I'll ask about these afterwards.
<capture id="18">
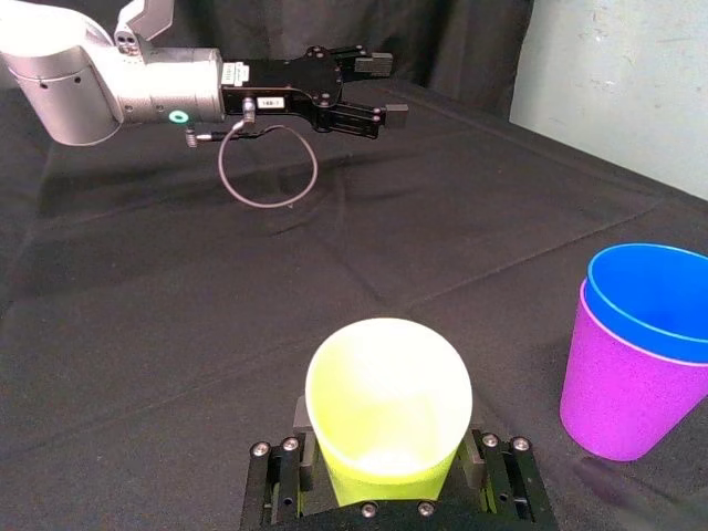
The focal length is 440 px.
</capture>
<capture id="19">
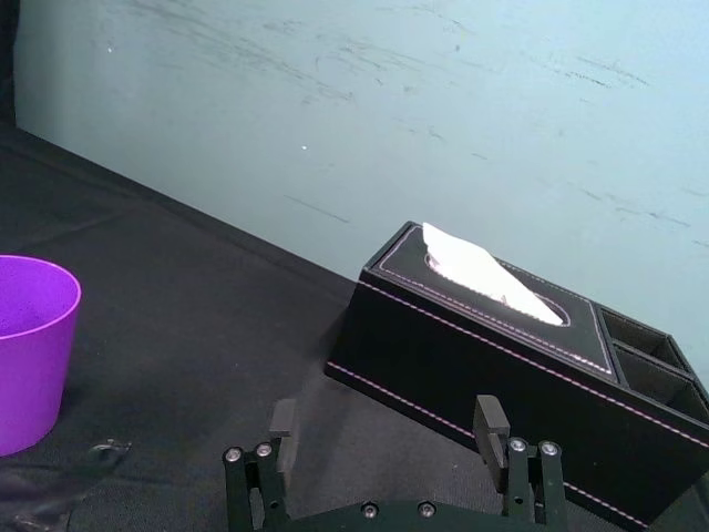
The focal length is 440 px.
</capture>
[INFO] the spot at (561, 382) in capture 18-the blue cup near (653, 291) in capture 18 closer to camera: the blue cup near (653, 291) in capture 18
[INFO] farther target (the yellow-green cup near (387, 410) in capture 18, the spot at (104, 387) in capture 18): the spot at (104, 387) in capture 18
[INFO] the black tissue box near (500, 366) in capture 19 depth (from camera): 27 cm
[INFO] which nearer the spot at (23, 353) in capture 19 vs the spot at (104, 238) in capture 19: the spot at (23, 353) in capture 19
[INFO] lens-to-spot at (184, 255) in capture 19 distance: 40 cm
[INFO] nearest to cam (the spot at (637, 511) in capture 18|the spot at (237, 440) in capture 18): the spot at (637, 511) in capture 18
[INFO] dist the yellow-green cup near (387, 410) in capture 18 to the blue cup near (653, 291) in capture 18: 14 cm
